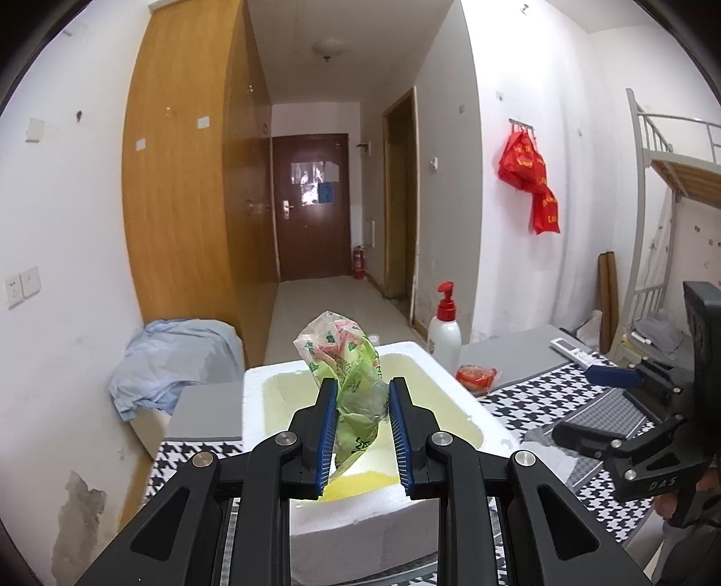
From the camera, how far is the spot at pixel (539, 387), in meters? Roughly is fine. 0.43 meters
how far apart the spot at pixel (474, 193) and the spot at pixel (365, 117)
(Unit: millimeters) 2563 millimeters
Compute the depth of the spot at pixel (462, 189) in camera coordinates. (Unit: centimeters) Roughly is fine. 140 centimeters
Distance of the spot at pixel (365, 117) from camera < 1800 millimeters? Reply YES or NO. NO
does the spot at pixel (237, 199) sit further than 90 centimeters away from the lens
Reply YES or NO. YES
